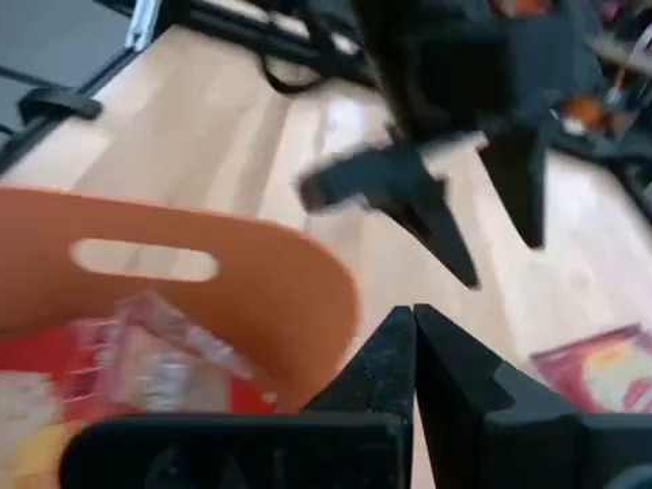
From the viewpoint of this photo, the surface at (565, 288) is 43 cm away.
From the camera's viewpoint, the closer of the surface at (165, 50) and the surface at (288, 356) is the surface at (288, 356).
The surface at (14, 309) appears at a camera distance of 21 cm.
